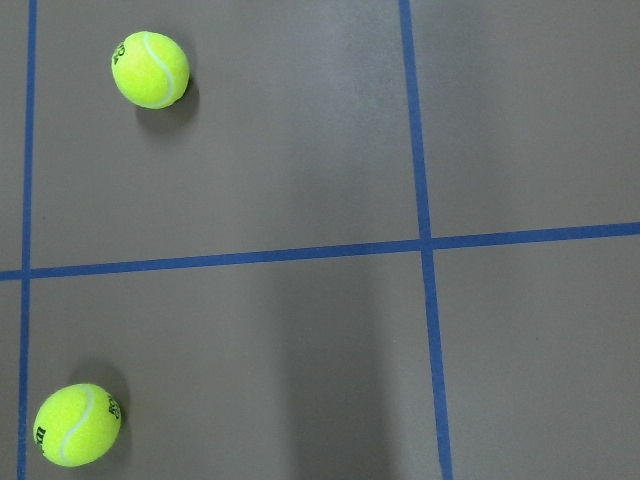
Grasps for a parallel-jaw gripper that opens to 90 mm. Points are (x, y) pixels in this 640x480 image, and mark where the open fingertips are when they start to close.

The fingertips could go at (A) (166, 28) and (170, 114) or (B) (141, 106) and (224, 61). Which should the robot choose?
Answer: A

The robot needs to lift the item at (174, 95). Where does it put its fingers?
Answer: [[125, 111], [185, 37]]

